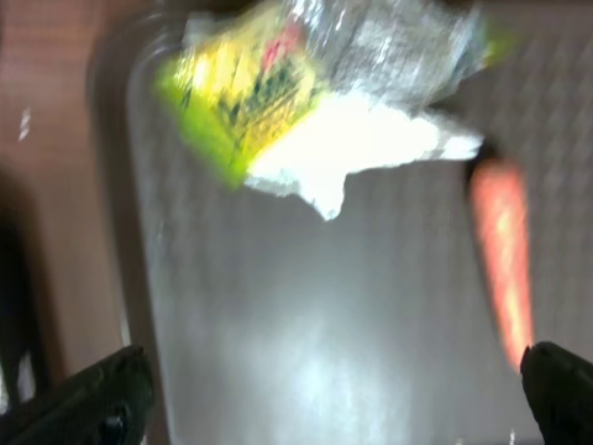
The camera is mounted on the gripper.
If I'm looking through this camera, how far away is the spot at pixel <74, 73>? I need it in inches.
The camera is 8.4in from the spot at pixel <74, 73>.
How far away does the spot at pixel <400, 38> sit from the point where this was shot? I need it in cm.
The camera is 19.3cm from the spot at pixel <400, 38>.
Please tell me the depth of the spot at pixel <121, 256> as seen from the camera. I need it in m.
Its depth is about 0.232m.
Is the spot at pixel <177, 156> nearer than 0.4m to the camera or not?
Yes.
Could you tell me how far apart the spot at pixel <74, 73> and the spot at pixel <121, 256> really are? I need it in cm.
My estimate is 9.7cm.
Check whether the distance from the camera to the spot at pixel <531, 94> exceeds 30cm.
No.
